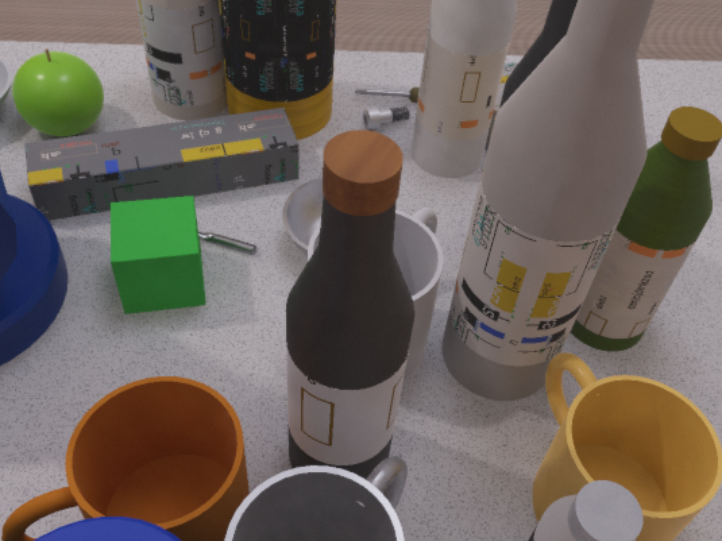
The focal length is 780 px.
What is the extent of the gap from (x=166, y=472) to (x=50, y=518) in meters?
0.064

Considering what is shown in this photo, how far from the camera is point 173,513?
1.424 ft

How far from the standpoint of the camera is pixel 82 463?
0.387 m

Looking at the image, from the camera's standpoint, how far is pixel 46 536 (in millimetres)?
280

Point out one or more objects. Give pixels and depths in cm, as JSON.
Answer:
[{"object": "bottle", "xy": [652, 234], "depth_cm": 44.4}, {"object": "mug", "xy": [153, 466], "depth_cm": 45.2}]

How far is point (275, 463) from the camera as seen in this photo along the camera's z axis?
0.461 meters

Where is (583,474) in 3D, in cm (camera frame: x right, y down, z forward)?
(11.1, 10.1, 38.3)

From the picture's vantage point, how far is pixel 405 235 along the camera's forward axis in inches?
19.47

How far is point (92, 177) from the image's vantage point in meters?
0.559

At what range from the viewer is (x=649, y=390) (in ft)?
1.395

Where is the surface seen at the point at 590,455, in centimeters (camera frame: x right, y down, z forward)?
(14.0, 11.3, 47.1)

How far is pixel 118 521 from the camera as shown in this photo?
0.284m
